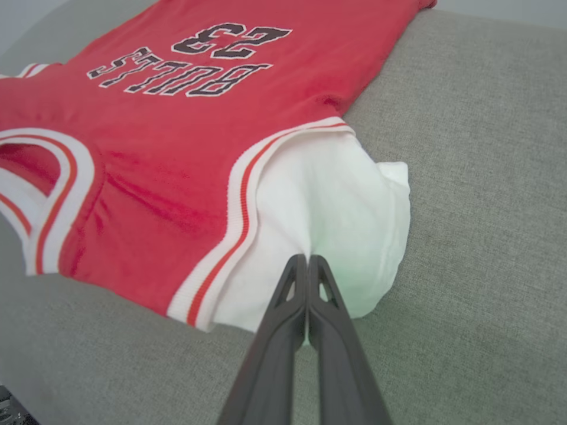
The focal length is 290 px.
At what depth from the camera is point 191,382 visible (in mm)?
179

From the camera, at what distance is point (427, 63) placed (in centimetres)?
23.3

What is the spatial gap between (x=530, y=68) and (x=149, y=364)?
14.01 inches

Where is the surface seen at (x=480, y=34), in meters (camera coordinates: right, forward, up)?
(0.177, 0.245, 0.161)

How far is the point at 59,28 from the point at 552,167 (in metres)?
0.589

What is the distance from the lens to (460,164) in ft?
0.608

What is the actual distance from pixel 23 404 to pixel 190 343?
0.441 ft

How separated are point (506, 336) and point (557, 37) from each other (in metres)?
0.268

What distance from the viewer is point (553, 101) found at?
195 mm

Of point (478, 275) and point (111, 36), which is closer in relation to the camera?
point (478, 275)

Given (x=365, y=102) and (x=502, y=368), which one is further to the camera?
(x=365, y=102)

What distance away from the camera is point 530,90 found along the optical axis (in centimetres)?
20.3

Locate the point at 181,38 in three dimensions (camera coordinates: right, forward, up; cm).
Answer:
(-10.0, 28.8, 17.1)

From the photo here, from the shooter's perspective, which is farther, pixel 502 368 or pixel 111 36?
pixel 111 36

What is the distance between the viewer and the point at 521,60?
0.220m

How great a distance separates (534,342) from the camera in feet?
0.458

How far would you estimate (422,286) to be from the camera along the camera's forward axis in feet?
0.534

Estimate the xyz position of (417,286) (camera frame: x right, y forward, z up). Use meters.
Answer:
(0.077, 0.163, -0.043)

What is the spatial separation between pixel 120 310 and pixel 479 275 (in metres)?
0.233

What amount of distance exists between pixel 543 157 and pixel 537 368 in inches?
5.11

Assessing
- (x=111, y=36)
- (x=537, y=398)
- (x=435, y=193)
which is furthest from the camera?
(x=111, y=36)

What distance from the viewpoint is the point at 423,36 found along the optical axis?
0.254m

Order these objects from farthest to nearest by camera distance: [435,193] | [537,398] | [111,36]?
1. [111,36]
2. [435,193]
3. [537,398]
